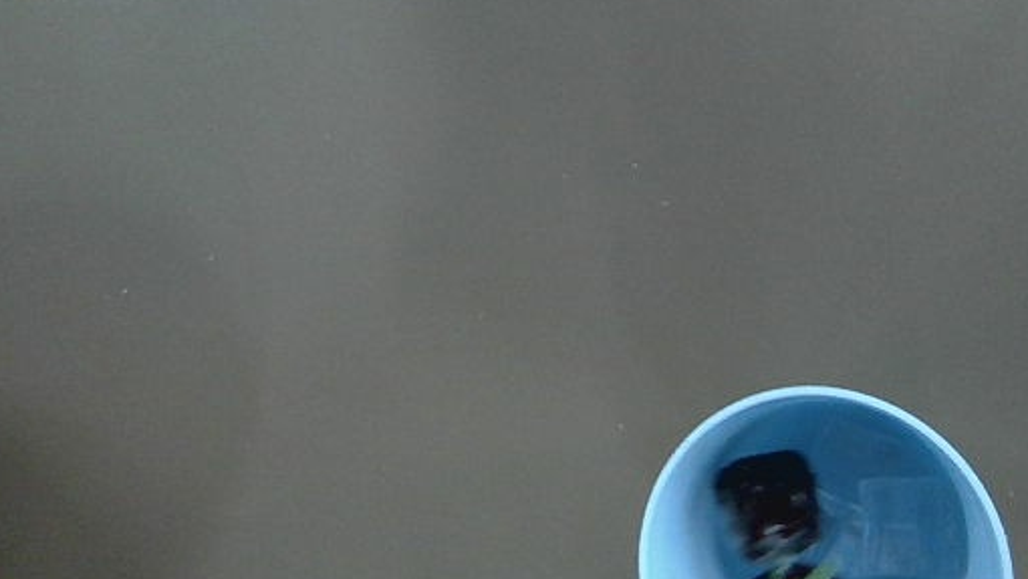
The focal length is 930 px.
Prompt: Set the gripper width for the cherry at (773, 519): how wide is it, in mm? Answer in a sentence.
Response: The cherry at (773, 519) is approximately 24 millimetres in width.

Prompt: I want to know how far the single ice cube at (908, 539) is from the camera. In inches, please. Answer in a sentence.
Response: The camera is separated from the single ice cube at (908, 539) by 9.5 inches.

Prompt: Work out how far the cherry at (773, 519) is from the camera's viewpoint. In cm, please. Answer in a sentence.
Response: From the lens, the cherry at (773, 519) is about 24.4 centimetres away.

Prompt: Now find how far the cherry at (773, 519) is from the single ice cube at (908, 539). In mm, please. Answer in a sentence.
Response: The 3D distance between the single ice cube at (908, 539) and the cherry at (773, 519) comes to 35 millimetres.

